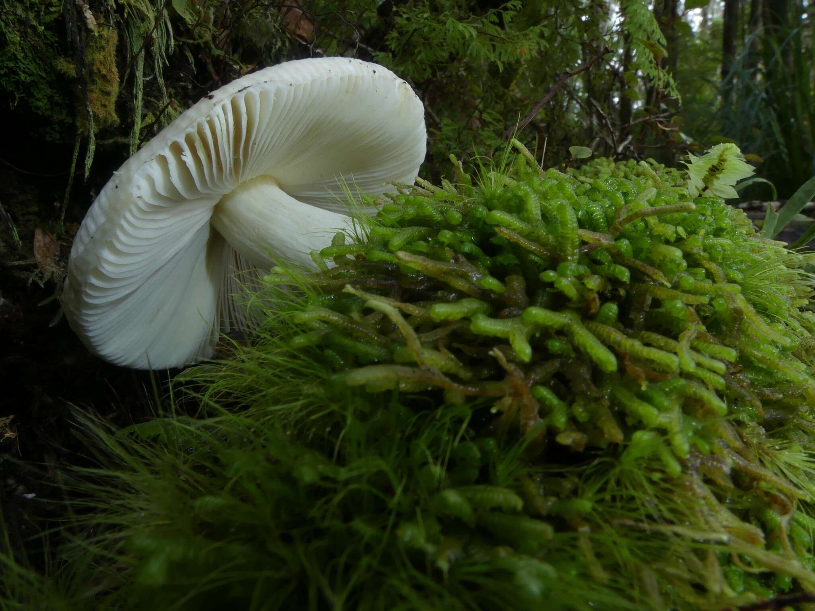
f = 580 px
the mushroom cap at pixel (239,167) major axis length:
0.087 m
the mushroom cap at pixel (239,167) depth:
0.119 m
the liverwort strand at pixel (633,346) distance from lens:
0.075 m
